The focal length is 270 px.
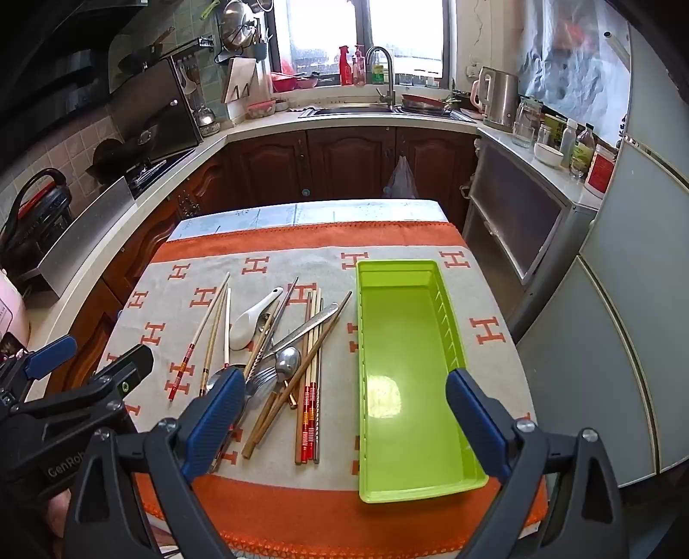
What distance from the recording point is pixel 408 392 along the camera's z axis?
284 millimetres

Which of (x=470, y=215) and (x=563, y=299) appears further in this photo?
(x=470, y=215)

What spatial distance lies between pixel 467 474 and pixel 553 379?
1.787 feet

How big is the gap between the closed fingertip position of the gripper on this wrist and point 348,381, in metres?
0.183

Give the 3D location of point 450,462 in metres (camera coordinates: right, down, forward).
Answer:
(0.112, 0.177, 0.224)

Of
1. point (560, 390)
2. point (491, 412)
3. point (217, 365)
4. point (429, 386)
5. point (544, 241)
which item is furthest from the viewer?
point (544, 241)

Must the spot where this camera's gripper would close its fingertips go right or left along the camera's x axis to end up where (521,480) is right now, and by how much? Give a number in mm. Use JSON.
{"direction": "right", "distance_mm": 47}

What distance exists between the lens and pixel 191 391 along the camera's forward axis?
0.292 m

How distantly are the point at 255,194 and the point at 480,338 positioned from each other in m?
1.130

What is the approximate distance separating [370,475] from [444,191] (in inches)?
46.58

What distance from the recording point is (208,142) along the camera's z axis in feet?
2.783

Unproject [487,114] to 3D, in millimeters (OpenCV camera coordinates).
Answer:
(641, -820, 844)

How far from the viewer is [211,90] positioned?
0.831 metres

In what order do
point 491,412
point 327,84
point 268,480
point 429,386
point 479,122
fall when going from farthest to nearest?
1. point 327,84
2. point 479,122
3. point 429,386
4. point 268,480
5. point 491,412

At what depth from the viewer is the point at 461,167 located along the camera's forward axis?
0.997 m

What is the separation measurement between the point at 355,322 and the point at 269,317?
11.7cm

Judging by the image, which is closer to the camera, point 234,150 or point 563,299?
point 563,299

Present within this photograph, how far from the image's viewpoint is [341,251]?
0.456 m

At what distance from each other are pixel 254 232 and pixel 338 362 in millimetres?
343

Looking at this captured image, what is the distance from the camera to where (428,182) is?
1.072 m

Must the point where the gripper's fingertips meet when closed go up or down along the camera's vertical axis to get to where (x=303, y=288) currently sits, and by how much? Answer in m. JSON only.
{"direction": "up", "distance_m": 0.049}

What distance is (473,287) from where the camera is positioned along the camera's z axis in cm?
38.8

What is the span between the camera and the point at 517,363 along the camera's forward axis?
29.4 centimetres

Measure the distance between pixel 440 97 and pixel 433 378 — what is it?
63.52 inches

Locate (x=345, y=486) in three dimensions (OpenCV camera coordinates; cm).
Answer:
(0.0, 19.5, 21.9)

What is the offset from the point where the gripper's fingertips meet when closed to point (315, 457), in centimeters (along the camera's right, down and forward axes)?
(-3.2, 13.2, 10.9)

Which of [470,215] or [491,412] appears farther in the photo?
[470,215]
